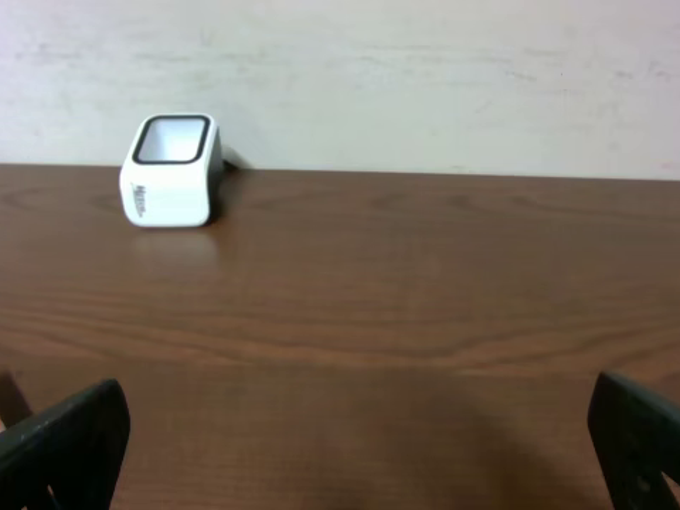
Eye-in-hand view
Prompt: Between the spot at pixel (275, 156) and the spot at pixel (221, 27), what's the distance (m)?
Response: About 0.162 m.

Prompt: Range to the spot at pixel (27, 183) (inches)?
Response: About 23.2 in.

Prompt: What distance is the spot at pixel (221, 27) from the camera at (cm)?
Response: About 52.6 cm.

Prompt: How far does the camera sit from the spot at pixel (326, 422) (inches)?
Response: About 11.0 in.

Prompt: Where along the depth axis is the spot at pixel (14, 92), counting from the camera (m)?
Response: About 0.583 m.

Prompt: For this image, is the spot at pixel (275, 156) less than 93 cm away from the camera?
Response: Yep.

